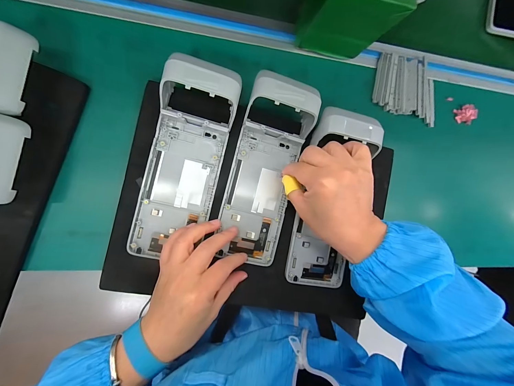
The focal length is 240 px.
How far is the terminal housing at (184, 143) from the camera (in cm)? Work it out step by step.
Opposite edges: (203, 60), (158, 258)
Real size ≈ 23.3 cm
Size in pixels = √((203 - 158)² + (258 - 60)²) = 203 px
Distance from the camera = focal length × real size / size in pixels = 240 × 23.3 / 203 = 27.5 cm
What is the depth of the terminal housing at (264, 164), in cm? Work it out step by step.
Opposite edges: (301, 82), (248, 263)
Real size ≈ 23.2 cm
Size in pixels = √((301 - 248)² + (263 - 82)²) = 189 px
Distance from the camera = focal length × real size / size in pixels = 240 × 23.2 / 189 = 29.5 cm
